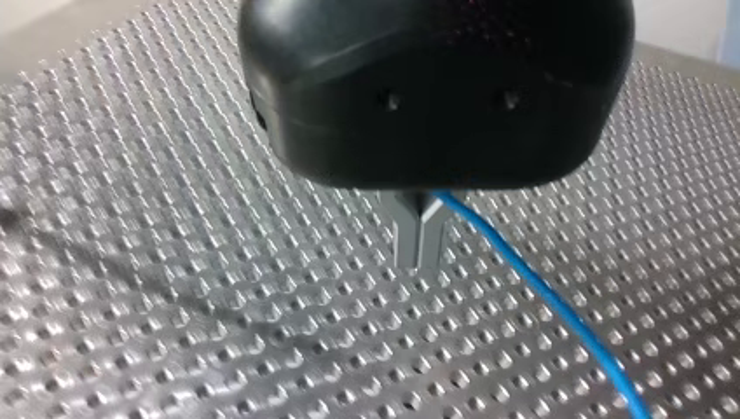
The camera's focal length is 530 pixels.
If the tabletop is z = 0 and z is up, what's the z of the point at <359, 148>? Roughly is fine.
about 182 mm

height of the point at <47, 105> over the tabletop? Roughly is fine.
about 0 mm

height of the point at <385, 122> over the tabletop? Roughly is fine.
about 187 mm

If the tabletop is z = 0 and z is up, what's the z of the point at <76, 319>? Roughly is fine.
about 0 mm

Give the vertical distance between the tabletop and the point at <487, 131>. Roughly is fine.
about 188 mm

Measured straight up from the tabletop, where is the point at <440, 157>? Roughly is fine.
about 182 mm

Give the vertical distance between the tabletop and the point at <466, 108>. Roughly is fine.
about 192 mm

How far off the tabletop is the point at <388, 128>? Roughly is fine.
about 186 mm

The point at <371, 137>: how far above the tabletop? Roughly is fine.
about 184 mm

